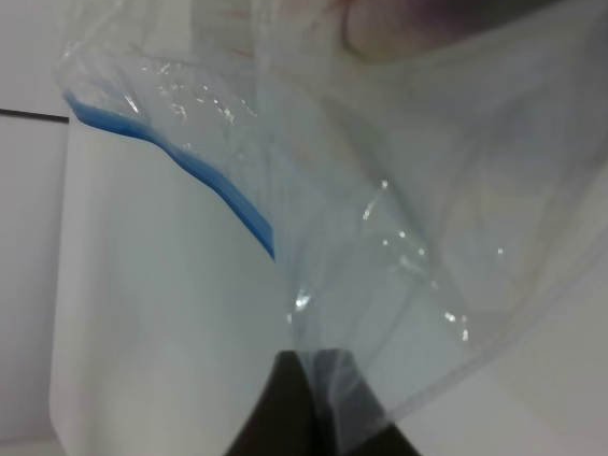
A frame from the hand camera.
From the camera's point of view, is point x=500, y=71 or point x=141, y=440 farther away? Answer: Point x=141, y=440.
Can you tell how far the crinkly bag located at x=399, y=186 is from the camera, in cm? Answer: 25.4 cm.
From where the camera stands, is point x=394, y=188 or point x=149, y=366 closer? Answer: Point x=394, y=188.
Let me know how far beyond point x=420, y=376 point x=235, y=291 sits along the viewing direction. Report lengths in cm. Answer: 11.6 cm.
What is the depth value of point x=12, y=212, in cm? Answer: 68.8 cm.
